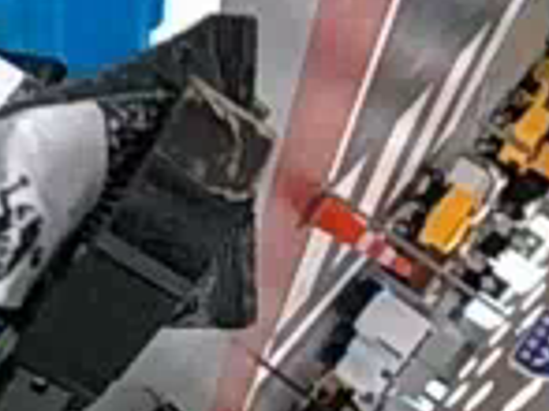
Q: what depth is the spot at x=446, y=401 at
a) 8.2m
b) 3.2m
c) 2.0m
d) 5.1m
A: a
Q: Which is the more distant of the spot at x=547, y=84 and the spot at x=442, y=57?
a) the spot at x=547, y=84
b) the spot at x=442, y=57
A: a
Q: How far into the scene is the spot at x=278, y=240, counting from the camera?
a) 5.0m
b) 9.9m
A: a
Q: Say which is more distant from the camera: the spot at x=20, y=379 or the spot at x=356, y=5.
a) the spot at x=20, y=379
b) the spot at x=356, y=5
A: b
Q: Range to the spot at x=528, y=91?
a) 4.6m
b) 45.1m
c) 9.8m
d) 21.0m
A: c
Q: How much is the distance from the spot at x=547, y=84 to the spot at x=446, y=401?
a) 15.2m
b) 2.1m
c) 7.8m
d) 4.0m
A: d
